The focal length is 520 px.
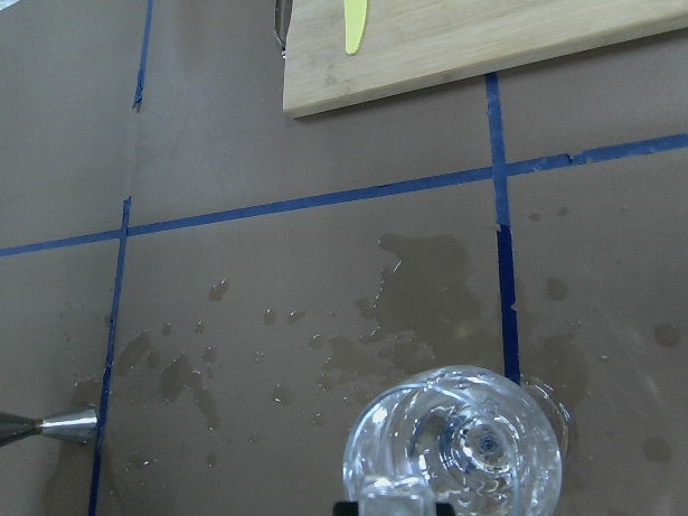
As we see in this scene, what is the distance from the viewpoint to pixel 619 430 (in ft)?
1.052

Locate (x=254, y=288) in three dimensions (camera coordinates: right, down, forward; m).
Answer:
(-0.081, 0.027, 0.470)

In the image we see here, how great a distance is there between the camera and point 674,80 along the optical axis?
347 millimetres

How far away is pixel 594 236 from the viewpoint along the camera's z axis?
350 millimetres

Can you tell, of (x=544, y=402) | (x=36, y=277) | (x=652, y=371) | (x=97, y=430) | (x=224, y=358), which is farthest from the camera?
(x=36, y=277)

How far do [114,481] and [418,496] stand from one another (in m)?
0.450

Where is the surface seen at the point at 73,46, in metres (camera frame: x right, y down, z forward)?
(-0.361, -0.282, 0.689)

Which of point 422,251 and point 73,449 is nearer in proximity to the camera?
point 422,251

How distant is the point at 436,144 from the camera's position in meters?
0.418

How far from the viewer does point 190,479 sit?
45.8cm

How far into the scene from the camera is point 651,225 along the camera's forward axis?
1.101 feet

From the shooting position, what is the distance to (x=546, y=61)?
391mm

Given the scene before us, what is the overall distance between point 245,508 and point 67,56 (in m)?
0.614

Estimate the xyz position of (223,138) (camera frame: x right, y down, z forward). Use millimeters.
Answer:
(-123, -122, 527)

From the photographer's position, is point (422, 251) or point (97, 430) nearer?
point (422, 251)

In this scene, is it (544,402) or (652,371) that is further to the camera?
(544,402)

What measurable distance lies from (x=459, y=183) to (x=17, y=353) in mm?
539

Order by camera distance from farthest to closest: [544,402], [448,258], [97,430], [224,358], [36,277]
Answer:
[36,277] > [97,430] > [224,358] > [448,258] > [544,402]

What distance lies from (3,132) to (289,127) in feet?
1.587

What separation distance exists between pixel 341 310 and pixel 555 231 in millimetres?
175

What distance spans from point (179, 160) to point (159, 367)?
0.214 meters

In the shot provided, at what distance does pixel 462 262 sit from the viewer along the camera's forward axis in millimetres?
388

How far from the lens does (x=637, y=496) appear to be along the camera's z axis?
310 mm
